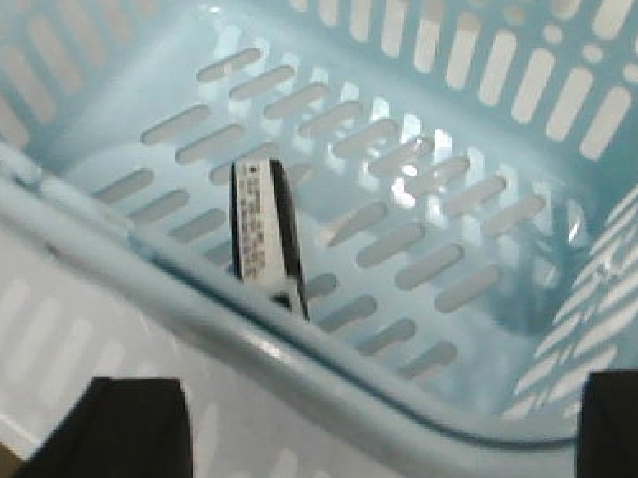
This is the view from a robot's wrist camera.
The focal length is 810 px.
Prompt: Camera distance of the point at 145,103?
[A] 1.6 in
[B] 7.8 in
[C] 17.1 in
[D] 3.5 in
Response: C

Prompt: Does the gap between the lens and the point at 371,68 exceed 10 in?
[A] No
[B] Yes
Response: B

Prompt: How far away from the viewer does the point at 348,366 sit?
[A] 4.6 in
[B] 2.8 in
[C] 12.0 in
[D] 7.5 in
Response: D

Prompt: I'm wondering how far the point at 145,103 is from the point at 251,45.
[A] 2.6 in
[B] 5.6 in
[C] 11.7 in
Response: A

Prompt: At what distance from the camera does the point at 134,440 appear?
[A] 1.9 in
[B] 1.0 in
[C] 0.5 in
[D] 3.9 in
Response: D

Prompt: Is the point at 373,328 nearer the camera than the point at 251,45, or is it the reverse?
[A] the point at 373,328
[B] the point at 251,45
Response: A

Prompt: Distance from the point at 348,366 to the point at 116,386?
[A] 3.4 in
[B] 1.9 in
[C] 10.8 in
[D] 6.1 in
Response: A

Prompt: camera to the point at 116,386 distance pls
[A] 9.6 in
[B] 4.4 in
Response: B

